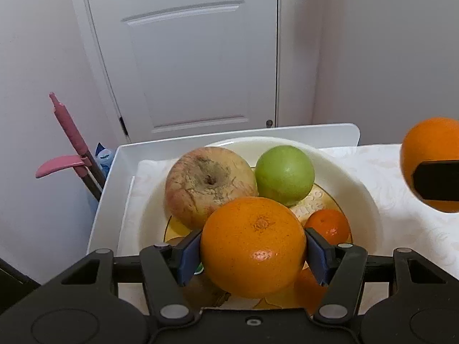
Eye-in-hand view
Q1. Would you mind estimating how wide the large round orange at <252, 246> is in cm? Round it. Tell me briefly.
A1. Close to 5 centimeters.

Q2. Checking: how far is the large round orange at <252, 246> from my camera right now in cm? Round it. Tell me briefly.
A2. About 12 centimeters from the camera.

